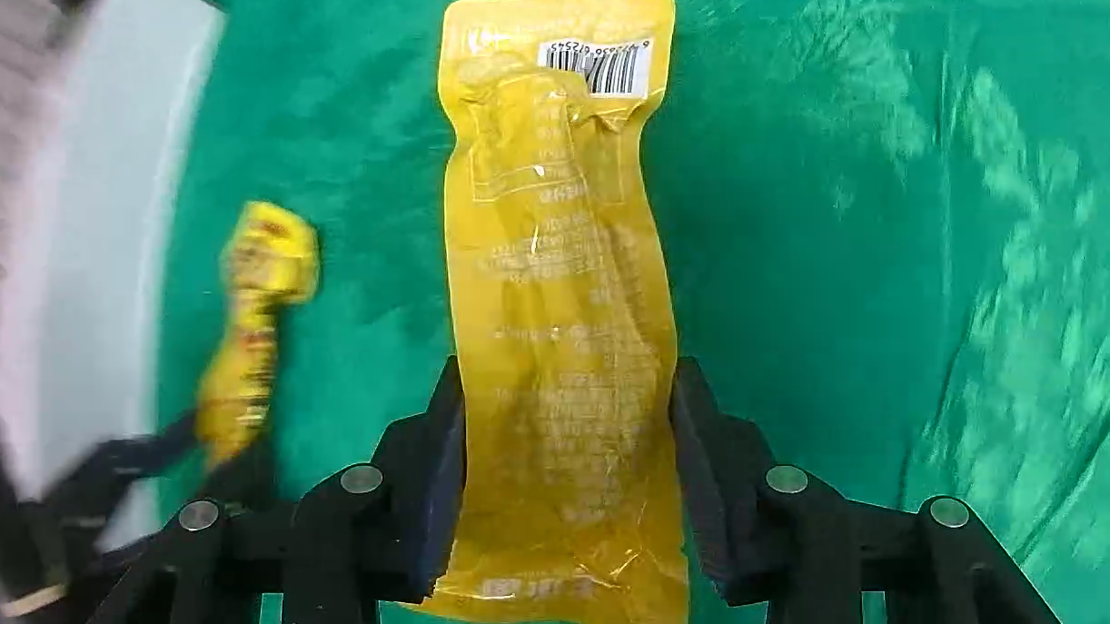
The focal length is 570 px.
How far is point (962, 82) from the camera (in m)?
0.152
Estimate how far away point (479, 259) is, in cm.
11.4
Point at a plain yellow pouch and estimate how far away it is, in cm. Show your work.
Position in the image: (530, 239)
Endpoints: (452, 317), (673, 323)
Span in the image = √((673 - 452)² + (323 - 317)²) = 221 px
Actual span ≈ 4.5 cm
Depth = focal length × actual span / span in the image = 570 × 4.5 / 221 = 11.6 cm
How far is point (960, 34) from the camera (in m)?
0.155
